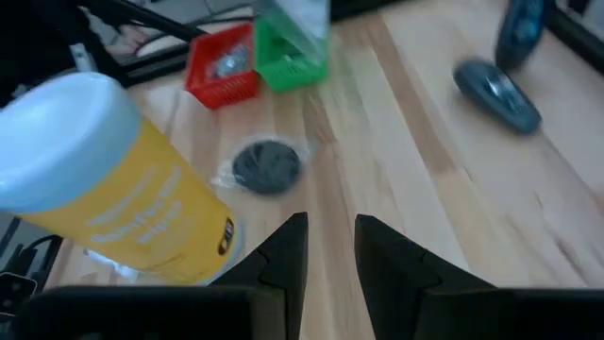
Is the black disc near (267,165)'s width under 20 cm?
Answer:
Yes
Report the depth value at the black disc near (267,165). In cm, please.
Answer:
I'd say 40.6 cm.
